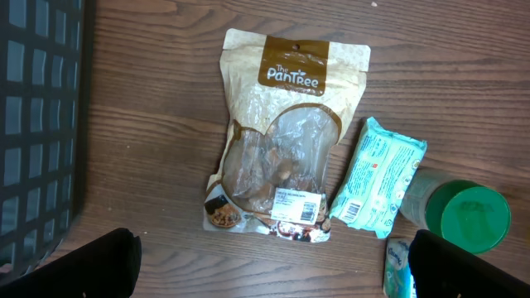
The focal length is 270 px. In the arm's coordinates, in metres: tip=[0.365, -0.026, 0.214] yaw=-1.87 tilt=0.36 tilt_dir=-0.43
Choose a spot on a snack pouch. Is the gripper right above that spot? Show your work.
Snack pouch: pixel (295, 79)
Going straight down, the gripper lands at: (256, 163)
Offset right in the image ≈ 0.038 m
Offset up in the image ≈ 0.087 m
Image right, in the arm's axes = (cos(yaw), sin(yaw)) = (cos(-1.87), sin(-1.87)) = (-0.295, -0.956)
Image up, in the arm's axes = (-sin(yaw), cos(yaw)) = (0.956, -0.295)
Move = offset right × image right + offset up × image up = 0.038 × (-0.295, -0.956) + 0.087 × (0.956, -0.295) = (0.072, -0.062) m
New position = tip + move = (0.365, -0.026) + (0.072, -0.062) = (0.437, -0.088) m
Length of the move = √(0.072² + (-0.062)²) = 0.095 m
Lined up (within 0.02 m)? 0.095 ≥ 0.02, so no
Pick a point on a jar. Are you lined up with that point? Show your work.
Jar: pixel (451, 206)
Going straight down, the gripper lands at: (256, 163)
Offset right in the image ≈ 0.176 m
Offset up in the image ≈ -0.031 m
Image right, in the arm's axes = (cos(yaw), sin(yaw)) = (cos(-1.87), sin(-1.87)) = (-0.295, -0.956)
Image up, in the arm's axes = (-sin(yaw), cos(yaw)) = (0.956, -0.295)
Move = offset right × image right + offset up × image up = 0.176 × (-0.295, -0.956) + (-0.031) × (0.956, -0.295) = (-0.082, -0.159) m
New position = tip + move = (0.365, -0.026) + (-0.082, -0.159) = (0.283, -0.185) m
Length of the move = √((-0.082)² + (-0.159)²) = 0.179 m
Lined up (within 0.02 m)? 0.179 ≥ 0.02, so no
